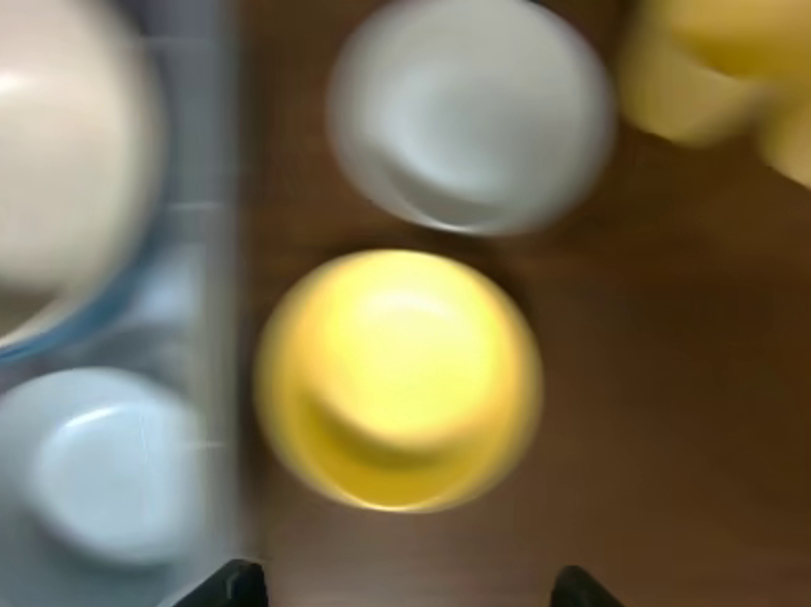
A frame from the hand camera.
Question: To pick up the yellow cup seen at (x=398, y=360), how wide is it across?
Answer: My estimate is 0.148m.

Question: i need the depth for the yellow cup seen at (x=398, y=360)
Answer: Somewhere near 0.354m.

